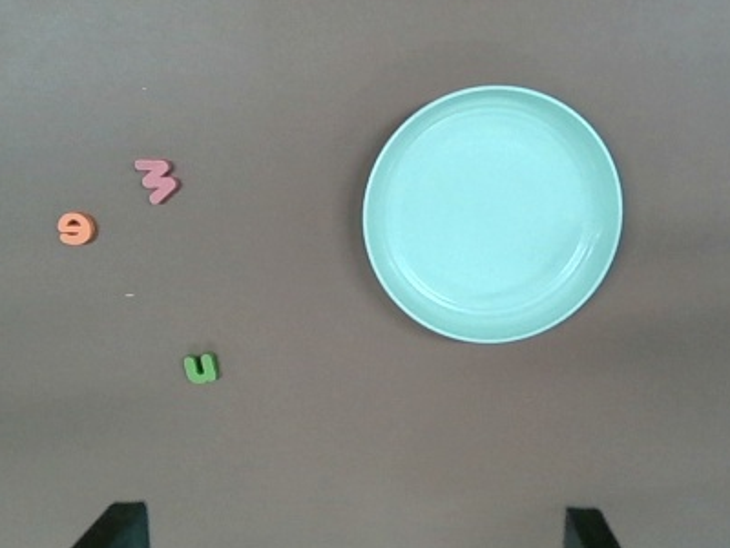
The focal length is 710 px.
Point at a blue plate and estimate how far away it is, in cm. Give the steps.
Pixel: (491, 198)
Endpoints: (364, 214), (621, 214)
Size in pixels = 621 - 364 = 257 px
Physical size: about 19.7 cm
Depth = focal length * physical size / size in pixels = 710 * 19.7 / 257 = 54.4 cm
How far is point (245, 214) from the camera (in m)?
0.557
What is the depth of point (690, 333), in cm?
59.2
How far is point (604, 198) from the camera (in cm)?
54.6
